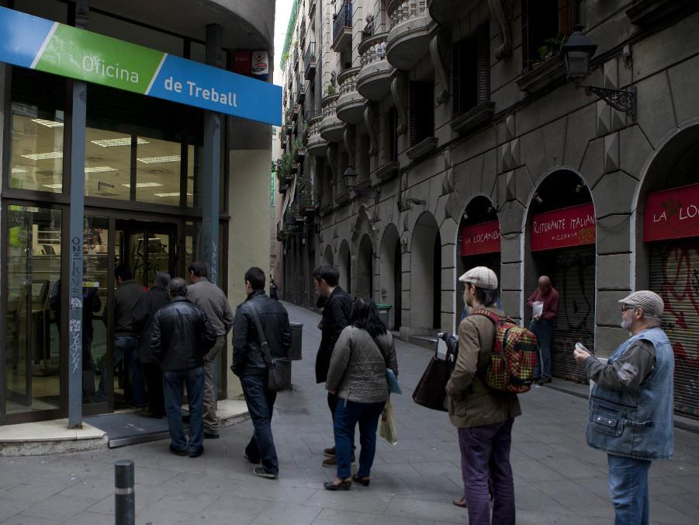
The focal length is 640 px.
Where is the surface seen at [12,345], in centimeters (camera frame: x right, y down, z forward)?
(-365, 91, 680)

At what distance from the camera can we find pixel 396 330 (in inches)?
826

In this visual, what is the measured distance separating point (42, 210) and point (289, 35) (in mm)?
45178

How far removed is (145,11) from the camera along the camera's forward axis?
7.75m

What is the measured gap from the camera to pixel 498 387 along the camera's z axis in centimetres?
420

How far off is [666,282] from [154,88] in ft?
23.0

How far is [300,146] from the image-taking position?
35.3m

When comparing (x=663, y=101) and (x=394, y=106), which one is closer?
(x=663, y=101)

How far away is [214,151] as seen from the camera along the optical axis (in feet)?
25.6

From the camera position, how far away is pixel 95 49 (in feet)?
21.7

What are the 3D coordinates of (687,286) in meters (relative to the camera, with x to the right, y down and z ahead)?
(4.35, 0.31, 8.43)

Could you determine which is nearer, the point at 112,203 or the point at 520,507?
the point at 520,507

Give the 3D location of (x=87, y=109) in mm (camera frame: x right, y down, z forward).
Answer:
(-3192, -1855, 7665)

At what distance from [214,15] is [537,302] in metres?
6.91

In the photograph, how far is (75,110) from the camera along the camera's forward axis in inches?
260

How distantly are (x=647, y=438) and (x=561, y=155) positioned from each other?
26.0 feet

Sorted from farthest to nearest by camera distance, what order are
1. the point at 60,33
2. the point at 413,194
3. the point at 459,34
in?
the point at 413,194 > the point at 459,34 > the point at 60,33

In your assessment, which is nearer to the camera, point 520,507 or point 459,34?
point 520,507

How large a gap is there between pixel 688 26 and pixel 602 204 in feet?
8.76

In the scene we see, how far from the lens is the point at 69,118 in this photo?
724 centimetres

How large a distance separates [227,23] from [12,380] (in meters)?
5.01

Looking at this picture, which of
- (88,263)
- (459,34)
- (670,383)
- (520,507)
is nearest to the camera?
(670,383)

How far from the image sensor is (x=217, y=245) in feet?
26.0
